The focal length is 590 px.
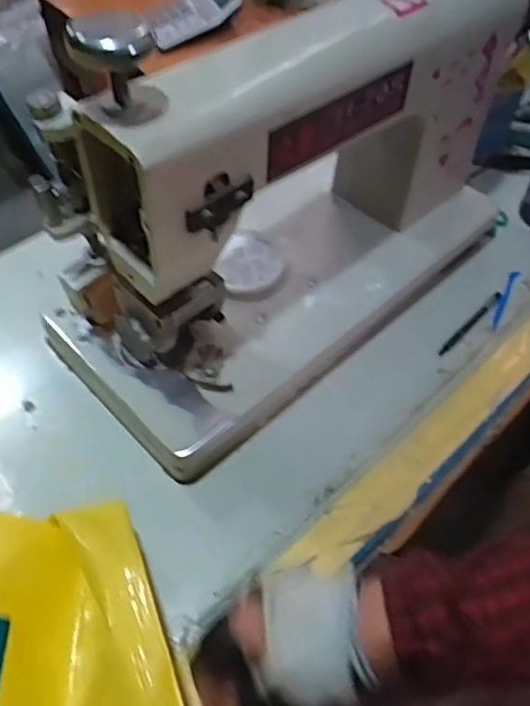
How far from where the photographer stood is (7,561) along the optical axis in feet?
1.37

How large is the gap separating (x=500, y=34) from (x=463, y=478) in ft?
2.44

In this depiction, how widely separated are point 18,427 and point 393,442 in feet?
1.20

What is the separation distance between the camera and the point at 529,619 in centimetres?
33.7

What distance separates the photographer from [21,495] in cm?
52.0

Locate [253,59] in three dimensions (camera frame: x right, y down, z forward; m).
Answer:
(-0.009, -0.218, 0.436)

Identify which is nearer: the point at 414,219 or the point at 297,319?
the point at 297,319

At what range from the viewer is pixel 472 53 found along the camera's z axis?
57.3 centimetres

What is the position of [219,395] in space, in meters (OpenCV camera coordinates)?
(-0.042, 0.039, 0.536)

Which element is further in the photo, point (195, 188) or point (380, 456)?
point (380, 456)

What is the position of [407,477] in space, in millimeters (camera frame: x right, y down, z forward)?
(134, 117, 560)

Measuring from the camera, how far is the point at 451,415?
23.26 inches

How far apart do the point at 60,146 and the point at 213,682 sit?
40.0cm

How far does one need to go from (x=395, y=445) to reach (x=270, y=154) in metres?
0.30

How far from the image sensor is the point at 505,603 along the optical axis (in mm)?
343

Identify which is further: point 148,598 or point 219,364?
point 219,364

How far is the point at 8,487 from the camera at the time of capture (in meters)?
0.52

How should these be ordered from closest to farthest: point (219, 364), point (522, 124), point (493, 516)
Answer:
point (219, 364)
point (522, 124)
point (493, 516)

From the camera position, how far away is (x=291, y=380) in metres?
0.59

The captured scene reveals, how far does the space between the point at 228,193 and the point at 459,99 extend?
31.6cm

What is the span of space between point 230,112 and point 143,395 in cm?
25.9

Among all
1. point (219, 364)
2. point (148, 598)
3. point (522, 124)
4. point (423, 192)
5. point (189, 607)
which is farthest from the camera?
point (522, 124)

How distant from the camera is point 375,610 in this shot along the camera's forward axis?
36.8cm
